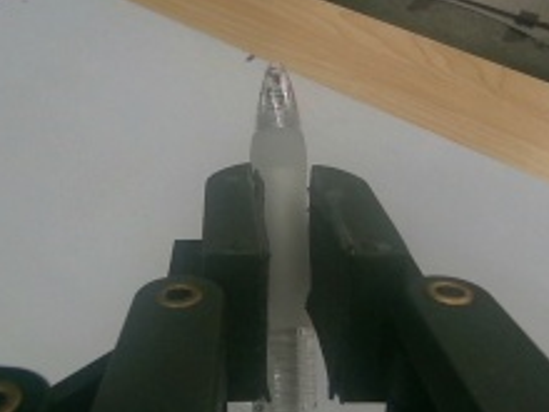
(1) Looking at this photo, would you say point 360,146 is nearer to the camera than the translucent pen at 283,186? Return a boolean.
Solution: False
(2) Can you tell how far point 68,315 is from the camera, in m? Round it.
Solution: 0.25 m.
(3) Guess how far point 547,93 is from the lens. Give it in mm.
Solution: 361 mm.
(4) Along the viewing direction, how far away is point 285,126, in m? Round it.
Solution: 0.11 m.
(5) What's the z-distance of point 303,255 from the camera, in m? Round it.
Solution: 0.10 m.
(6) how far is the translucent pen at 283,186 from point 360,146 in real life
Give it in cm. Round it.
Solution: 21 cm.
